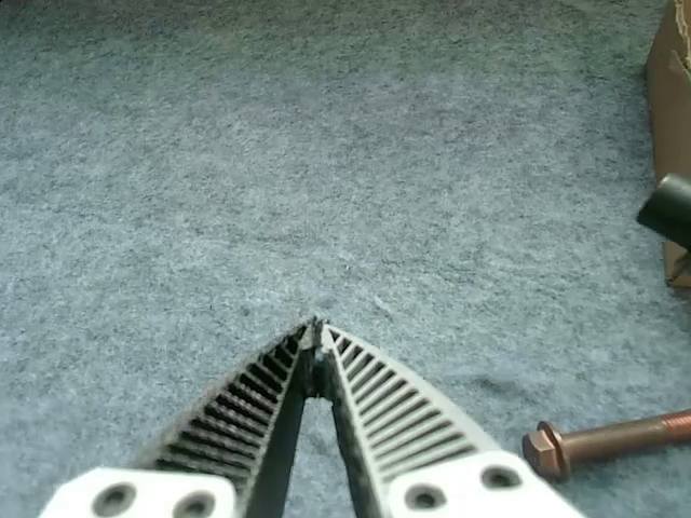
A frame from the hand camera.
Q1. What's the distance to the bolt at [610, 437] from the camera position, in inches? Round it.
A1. Around 7 inches.

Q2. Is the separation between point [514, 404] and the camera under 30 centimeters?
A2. Yep.

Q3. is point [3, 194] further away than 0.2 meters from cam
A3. Yep.

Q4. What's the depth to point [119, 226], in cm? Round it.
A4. Around 27 centimeters.

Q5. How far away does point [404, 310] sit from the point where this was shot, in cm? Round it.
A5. Around 22 centimeters.

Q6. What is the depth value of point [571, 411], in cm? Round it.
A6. Around 19 centimeters.

